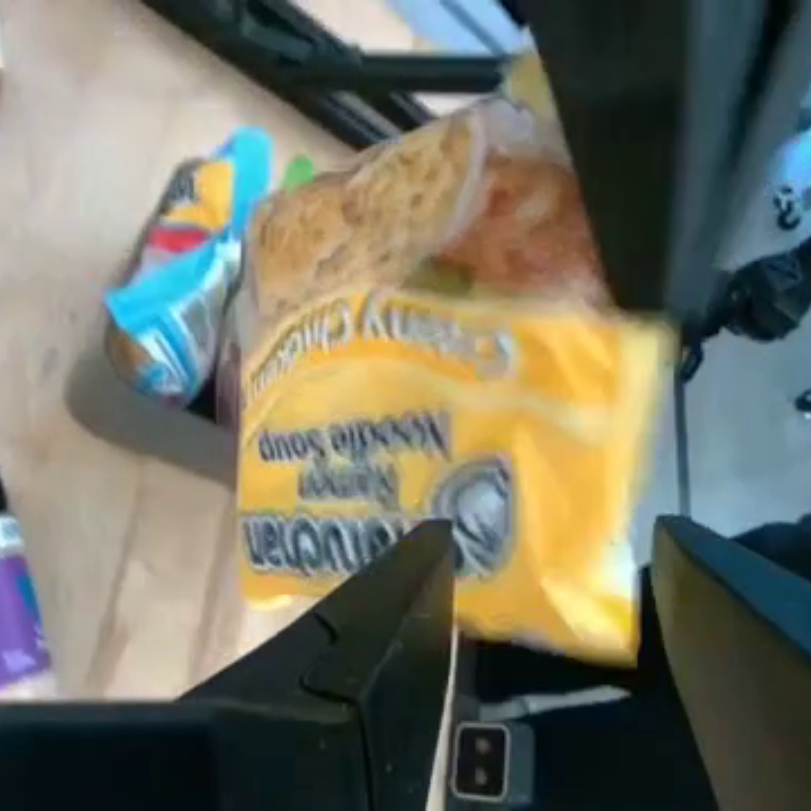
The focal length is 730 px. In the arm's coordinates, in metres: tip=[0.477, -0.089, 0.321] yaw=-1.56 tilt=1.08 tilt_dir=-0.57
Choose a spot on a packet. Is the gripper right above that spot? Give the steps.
Packet: at (429, 487)
Where the gripper would land: (519, 548)
Offset right in the image ≈ -0.003 m
Offset up in the image ≈ 0.015 m
Image right, in the arm's axes = (cos(yaw), sin(yaw)) = (cos(-1.56), sin(-1.56)) = (0.011, -1.000)
Image up, in the arm's axes = (-sin(yaw), cos(yaw)) = (1.000, 0.011)
Move = offset right × image right + offset up × image up = -0.003 × (0.011, -1.000) + 0.015 × (1.000, 0.011) = (0.015, 0.003) m
Target = tip + move = (0.477, -0.089) + (0.015, 0.003) = (0.492, -0.086) m
Length of the move = √(0.015² + 0.003²) = 0.015 m
Lined up (within 0.02 m)? 0.015 < 0.02, so yes
